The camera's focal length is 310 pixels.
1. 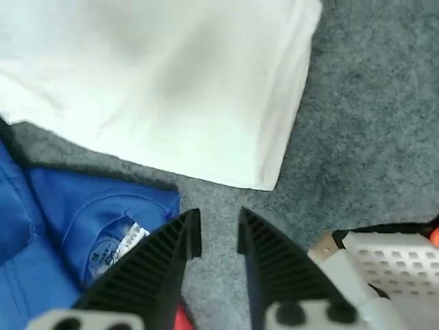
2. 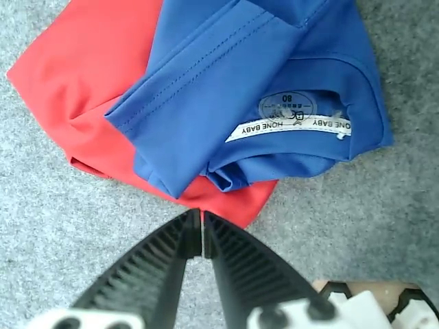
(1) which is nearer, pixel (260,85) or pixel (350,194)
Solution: pixel (260,85)
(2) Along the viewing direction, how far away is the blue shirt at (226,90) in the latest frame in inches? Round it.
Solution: 7 in
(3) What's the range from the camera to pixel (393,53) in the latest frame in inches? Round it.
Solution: 8 in
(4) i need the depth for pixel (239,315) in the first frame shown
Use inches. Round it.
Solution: 10 in
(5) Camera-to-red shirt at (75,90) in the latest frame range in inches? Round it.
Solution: 8 in
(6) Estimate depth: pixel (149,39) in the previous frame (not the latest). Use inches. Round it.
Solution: 7 in
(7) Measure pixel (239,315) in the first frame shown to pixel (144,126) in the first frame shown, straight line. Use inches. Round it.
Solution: 7 in
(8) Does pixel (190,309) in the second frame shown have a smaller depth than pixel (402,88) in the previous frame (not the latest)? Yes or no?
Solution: no
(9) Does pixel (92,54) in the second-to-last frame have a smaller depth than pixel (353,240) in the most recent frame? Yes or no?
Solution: yes
